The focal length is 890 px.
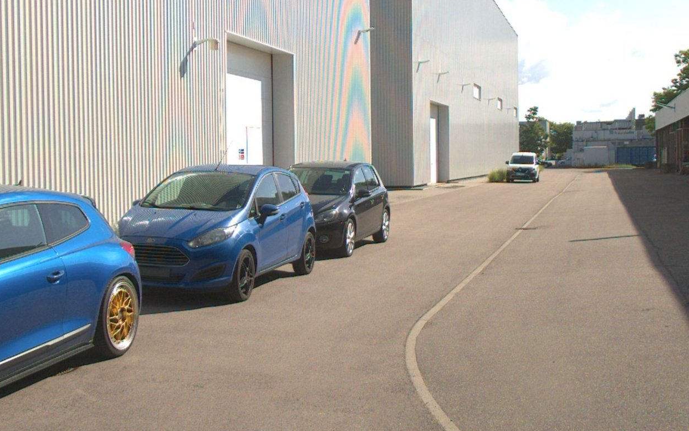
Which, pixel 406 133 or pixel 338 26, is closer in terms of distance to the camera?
pixel 338 26

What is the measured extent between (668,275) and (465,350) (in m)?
4.72

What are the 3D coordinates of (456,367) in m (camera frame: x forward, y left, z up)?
(7.00, -0.86, -1.11)

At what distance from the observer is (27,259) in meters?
6.05

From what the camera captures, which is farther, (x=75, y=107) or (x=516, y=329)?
(x=75, y=107)

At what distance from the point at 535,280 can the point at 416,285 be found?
1538 mm

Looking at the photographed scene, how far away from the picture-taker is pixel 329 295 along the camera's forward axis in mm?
10620

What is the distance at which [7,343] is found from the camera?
227 inches

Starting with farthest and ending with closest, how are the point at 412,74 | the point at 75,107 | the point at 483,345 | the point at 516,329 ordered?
the point at 412,74
the point at 75,107
the point at 516,329
the point at 483,345

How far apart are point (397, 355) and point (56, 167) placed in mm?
8938

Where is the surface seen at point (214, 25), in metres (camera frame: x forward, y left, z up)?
(20.64, 3.03, 4.24)

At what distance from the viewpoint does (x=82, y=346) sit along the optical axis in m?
6.73

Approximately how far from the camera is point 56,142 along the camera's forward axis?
14519mm

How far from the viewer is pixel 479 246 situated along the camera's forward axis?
16838 millimetres

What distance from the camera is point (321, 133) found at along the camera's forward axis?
2876 centimetres

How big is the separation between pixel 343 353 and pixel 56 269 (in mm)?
2513

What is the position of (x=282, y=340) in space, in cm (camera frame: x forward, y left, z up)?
(794, 55, -105)

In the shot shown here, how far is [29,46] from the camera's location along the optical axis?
13.7 meters

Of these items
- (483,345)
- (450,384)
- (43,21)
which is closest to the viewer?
(450,384)

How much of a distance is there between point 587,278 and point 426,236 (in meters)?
7.22

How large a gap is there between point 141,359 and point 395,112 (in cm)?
3707

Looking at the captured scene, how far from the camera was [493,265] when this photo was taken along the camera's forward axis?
1379 centimetres

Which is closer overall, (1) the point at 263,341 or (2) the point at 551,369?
(2) the point at 551,369
